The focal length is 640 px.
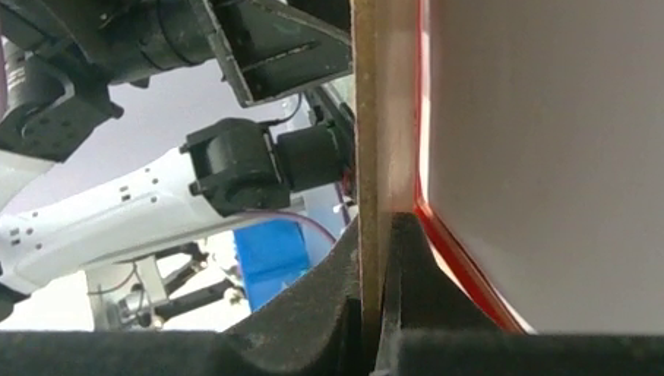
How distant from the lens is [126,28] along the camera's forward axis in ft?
1.372

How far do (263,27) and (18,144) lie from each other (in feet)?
0.683

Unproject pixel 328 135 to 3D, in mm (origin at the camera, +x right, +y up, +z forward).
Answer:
(-2, 54, 644)

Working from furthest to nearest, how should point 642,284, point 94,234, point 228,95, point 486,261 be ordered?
point 228,95 → point 94,234 → point 486,261 → point 642,284

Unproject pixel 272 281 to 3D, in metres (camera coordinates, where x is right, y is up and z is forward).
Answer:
(-0.101, -0.164, 1.157)

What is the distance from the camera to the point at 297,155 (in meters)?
0.633

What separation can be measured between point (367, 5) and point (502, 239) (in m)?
0.304

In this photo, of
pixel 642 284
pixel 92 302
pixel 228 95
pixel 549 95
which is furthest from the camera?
pixel 92 302

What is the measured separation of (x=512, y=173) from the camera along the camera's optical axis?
34.2 centimetres

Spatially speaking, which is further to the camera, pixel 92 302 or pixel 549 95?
pixel 92 302

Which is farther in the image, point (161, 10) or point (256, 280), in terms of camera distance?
point (256, 280)

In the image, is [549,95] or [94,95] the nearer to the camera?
[549,95]

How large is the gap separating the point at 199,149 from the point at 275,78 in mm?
240

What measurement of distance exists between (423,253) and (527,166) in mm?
228

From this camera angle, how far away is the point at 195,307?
1440 mm

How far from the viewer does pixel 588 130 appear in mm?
262

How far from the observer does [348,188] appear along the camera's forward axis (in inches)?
26.25

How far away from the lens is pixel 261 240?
118.1cm

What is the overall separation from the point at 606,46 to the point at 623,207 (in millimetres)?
68

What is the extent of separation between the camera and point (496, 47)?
1.057 feet

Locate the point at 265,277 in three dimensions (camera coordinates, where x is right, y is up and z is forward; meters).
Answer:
(-0.114, -0.156, 1.161)

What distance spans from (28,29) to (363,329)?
0.388 meters

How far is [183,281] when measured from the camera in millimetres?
1455
